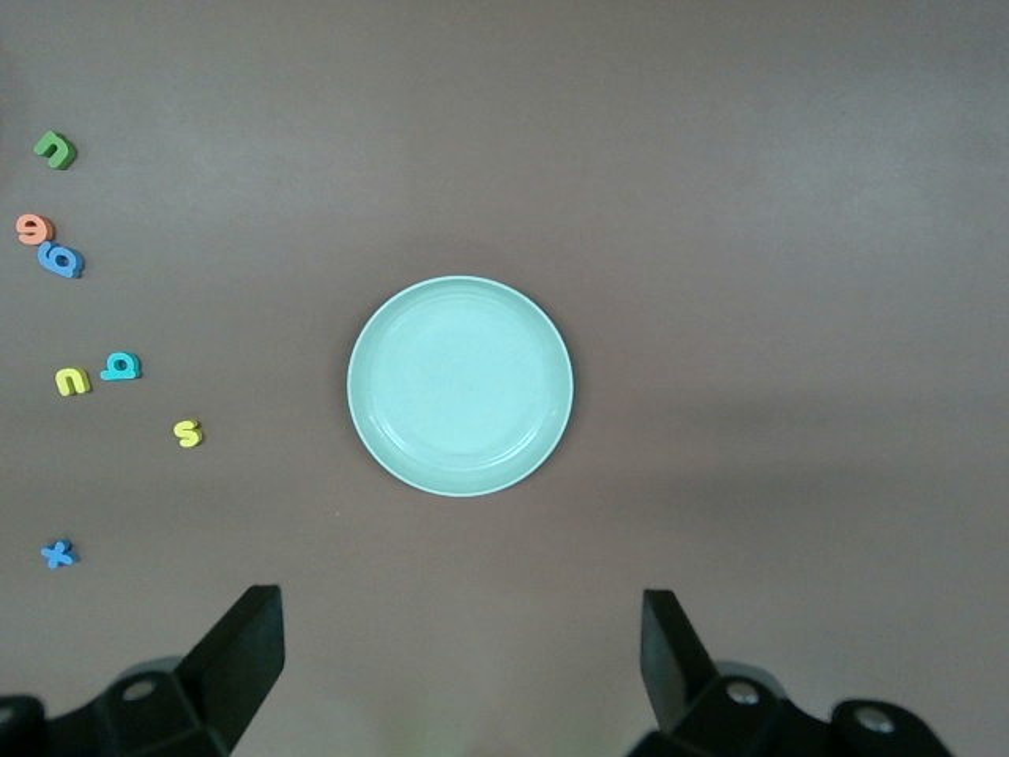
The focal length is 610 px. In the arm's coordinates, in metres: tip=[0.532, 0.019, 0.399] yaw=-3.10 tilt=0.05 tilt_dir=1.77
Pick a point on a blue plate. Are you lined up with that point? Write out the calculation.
Blue plate: pixel (461, 382)
Going straight down, the gripper lands at: (488, 373)
Offset right in the picture ≈ -0.024 m
Offset up in the picture ≈ -0.008 m
Picture right, in the arm's axes = (cos(yaw), sin(yaw)) = (cos(-3.10), sin(-3.10)) = (-0.999, -0.042)
Picture up, in the arm's axes = (-sin(yaw), cos(yaw)) = (0.042, -0.999)
Move = offset right · picture right + offset up · picture up = -0.024 · (-0.999, -0.042) + (-0.008) · (0.042, -0.999) = (0.024, 0.009) m
New position = tip + move = (0.532, 0.019) + (0.024, 0.009) = (0.556, 0.028) m
Length of the move = √(0.024² + 0.009²) = 0.026 m
Lined up (within 0.02 m)? 0.026 ≥ 0.02, so no
